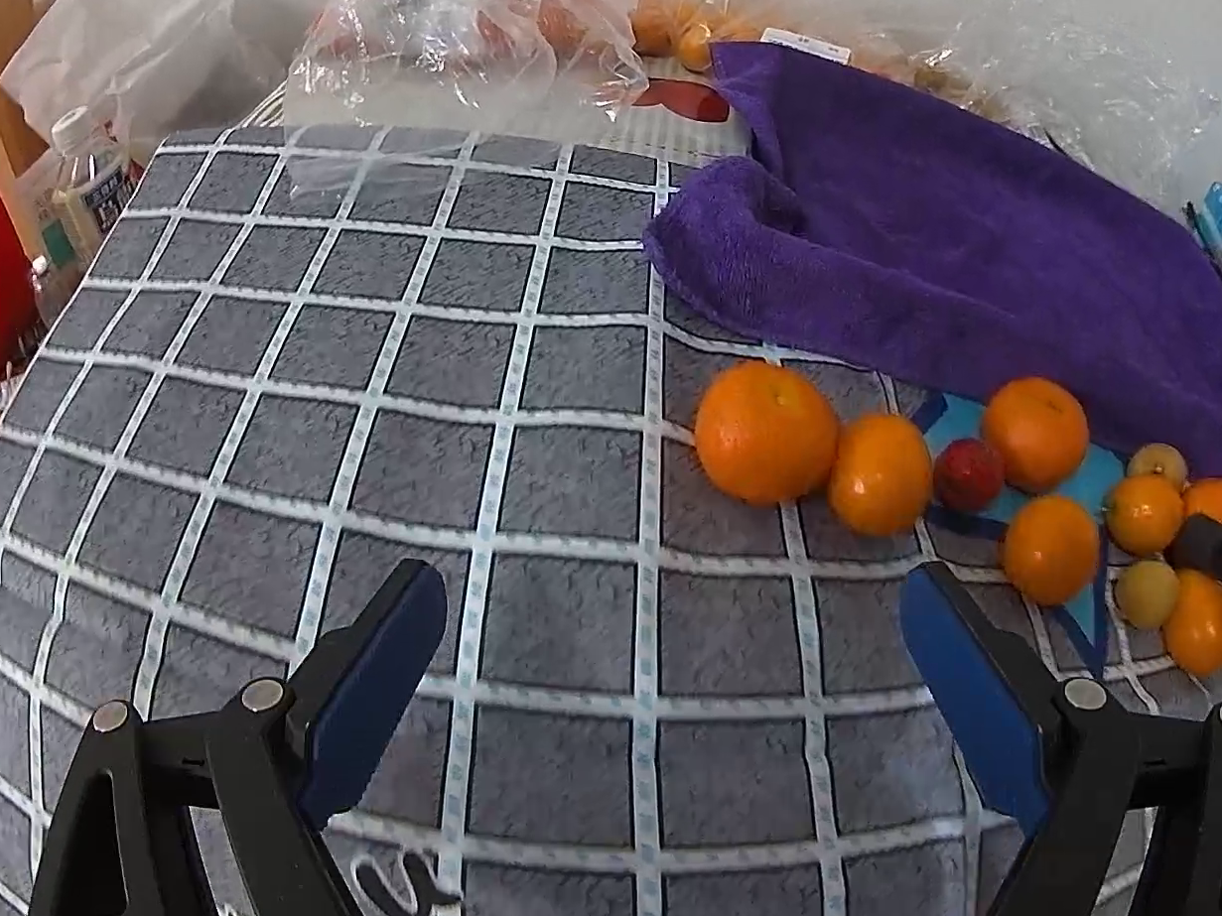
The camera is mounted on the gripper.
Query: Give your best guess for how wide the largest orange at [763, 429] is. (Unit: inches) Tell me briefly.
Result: The width of the largest orange at [763, 429] is 1.5 in.
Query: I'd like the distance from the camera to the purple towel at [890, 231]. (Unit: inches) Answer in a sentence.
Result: The camera is separated from the purple towel at [890, 231] by 10.2 in.
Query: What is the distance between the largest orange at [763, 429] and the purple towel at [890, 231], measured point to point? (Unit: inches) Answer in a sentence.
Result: The purple towel at [890, 231] lies at a distance from the largest orange at [763, 429] of about 6.0 in.
